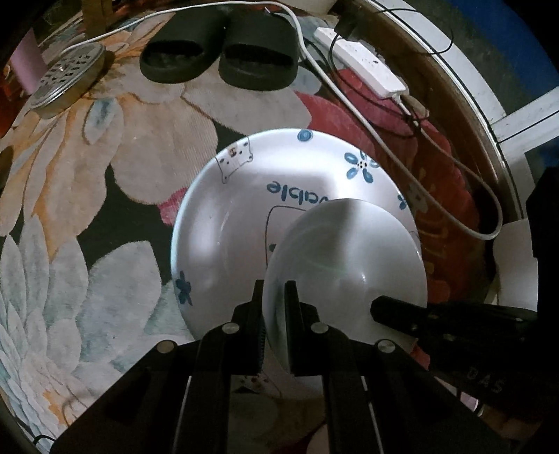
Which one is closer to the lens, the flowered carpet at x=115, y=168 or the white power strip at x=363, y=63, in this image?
the flowered carpet
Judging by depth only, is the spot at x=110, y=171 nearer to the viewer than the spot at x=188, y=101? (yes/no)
yes
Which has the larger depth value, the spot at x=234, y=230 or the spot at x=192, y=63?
the spot at x=192, y=63
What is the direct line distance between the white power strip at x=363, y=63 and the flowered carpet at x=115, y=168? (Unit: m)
0.375 m
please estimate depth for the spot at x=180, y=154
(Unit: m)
0.172 m
